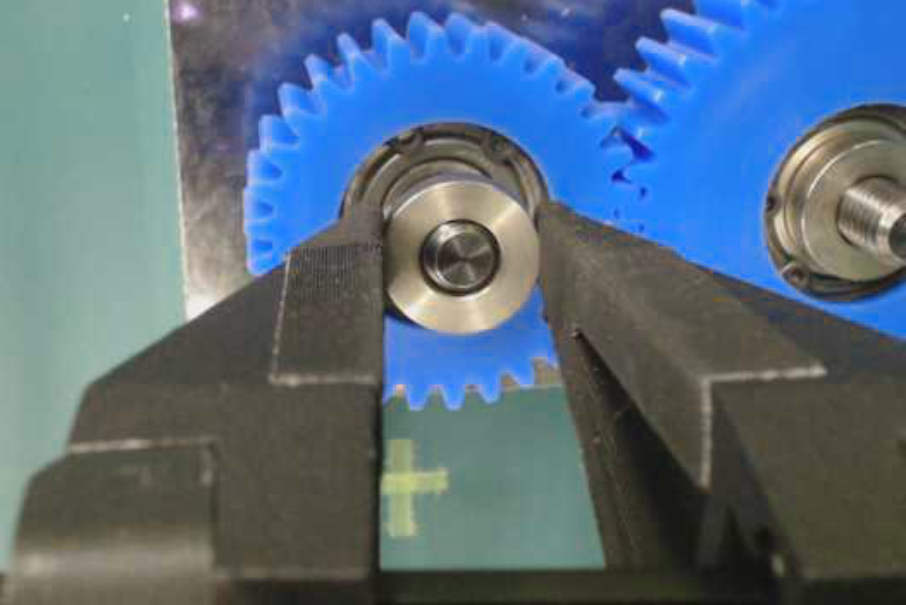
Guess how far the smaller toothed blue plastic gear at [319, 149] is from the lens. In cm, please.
18
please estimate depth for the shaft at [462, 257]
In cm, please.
17
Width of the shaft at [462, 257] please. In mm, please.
12
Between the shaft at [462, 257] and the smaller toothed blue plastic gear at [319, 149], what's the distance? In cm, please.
3
